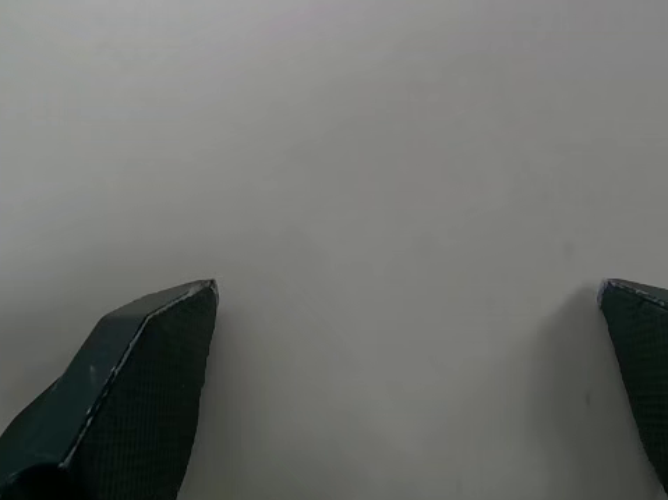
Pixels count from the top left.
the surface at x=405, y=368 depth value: 9.9cm
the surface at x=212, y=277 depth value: 10.9cm
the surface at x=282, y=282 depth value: 10.8cm
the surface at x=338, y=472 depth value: 9.1cm
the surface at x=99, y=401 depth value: 6.2cm
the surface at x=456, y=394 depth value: 9.6cm
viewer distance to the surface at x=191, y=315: 8.7cm
